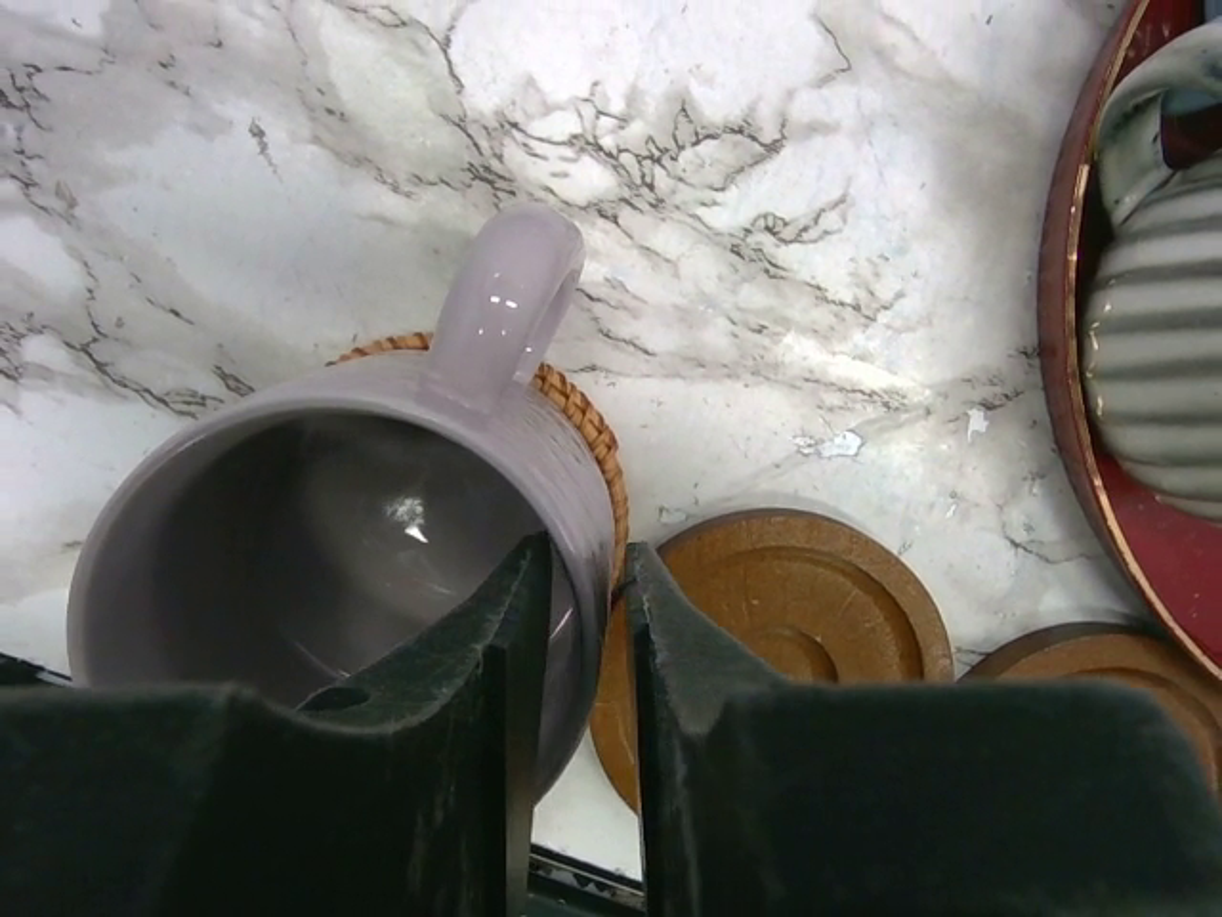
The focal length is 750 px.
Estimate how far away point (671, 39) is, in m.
0.203
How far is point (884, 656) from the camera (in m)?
0.223
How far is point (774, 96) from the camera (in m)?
0.206
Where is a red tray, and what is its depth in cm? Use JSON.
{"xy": [1169, 553], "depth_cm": 22.8}
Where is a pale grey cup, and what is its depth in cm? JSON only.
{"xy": [1152, 329], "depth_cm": 17.0}
